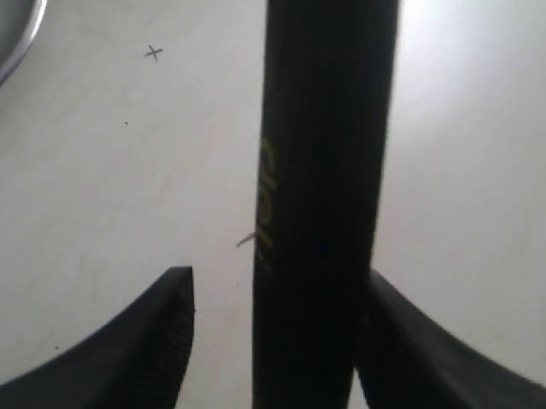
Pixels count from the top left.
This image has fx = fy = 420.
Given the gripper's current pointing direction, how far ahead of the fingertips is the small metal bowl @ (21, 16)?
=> 96mm
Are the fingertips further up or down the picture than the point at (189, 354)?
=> Up
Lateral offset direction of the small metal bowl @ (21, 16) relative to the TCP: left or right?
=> Left
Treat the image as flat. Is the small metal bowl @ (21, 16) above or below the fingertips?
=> Above
